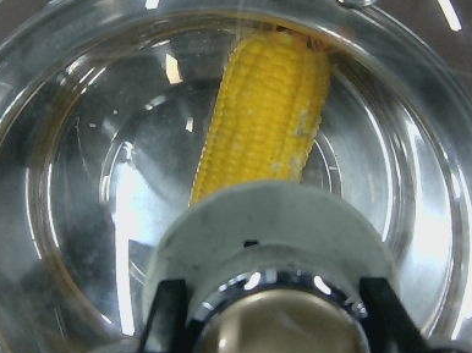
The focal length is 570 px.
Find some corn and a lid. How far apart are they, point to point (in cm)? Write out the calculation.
Corn: at (264, 119), depth ≈ 25.9 cm
Lid: at (82, 56), depth ≈ 21.9 cm
Gap in the image plane ≈ 7.7 cm
Depth gap = 25.9 - 21.9 = 4.0 cm
Total distance = √(gap in the image plane² + depth gap²) = √(7.7² + 4.0²) = 8.7 cm
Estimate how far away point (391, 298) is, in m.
0.140
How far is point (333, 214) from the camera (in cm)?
15.1
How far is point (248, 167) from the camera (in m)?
0.262
